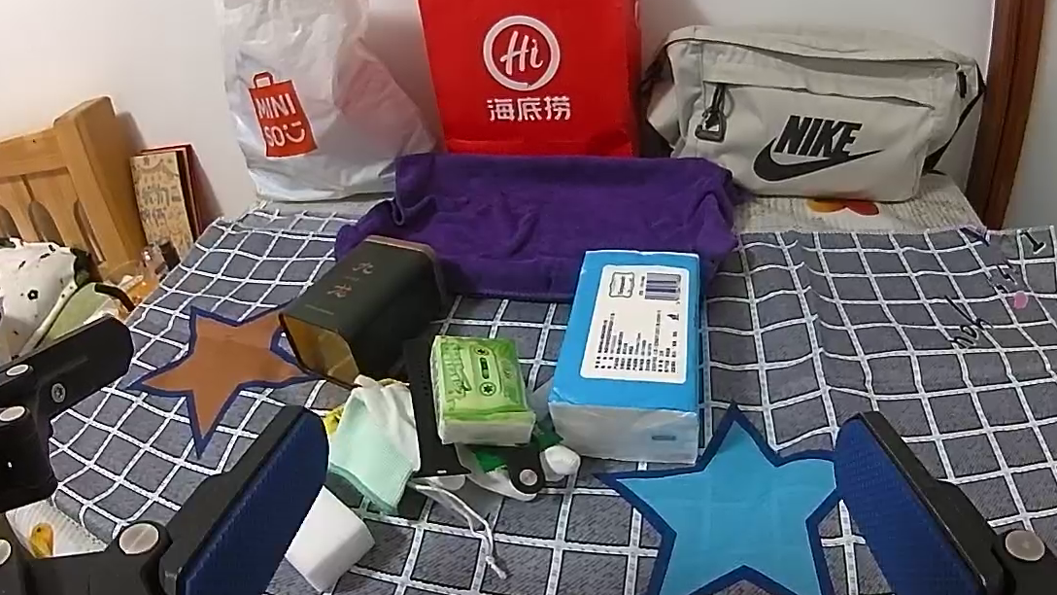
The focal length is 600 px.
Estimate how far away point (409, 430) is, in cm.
33.4
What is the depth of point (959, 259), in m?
0.512
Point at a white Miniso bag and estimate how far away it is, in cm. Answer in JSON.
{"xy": [323, 121], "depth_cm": 60.8}
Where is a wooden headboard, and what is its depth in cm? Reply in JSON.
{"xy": [75, 164], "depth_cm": 81.2}
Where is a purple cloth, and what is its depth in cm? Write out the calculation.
Location: (507, 226)
Edges: (355, 224), (731, 230)
Span in pixels = √((731 - 355)² + (230 - 224)²) = 376 px
Physical span ≈ 36.1 cm
Depth = focal length × physical span / span in pixels = 600 × 36.1 / 376 = 57.6 cm
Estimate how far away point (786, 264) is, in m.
0.522
